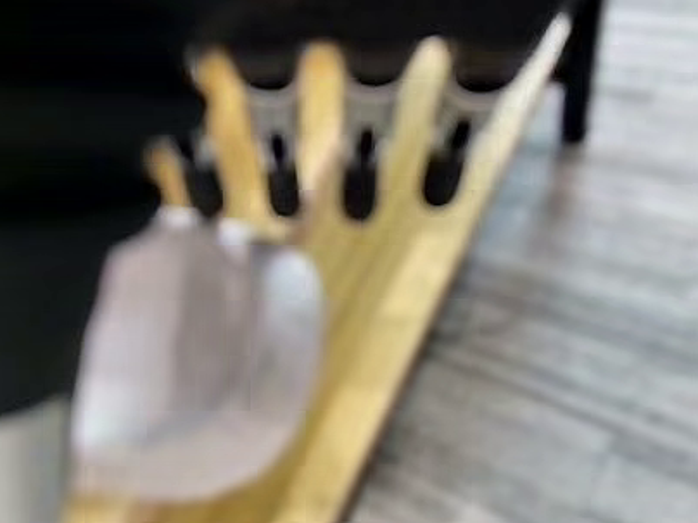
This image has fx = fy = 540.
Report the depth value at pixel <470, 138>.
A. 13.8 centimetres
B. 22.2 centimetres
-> A.
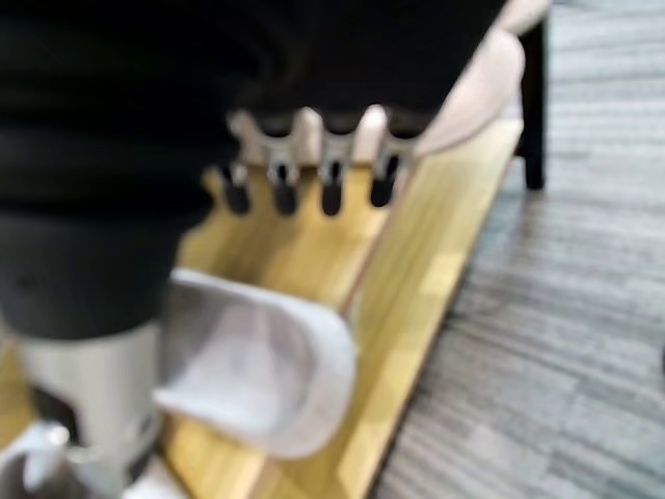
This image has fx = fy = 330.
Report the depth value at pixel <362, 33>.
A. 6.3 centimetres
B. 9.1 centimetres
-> A.
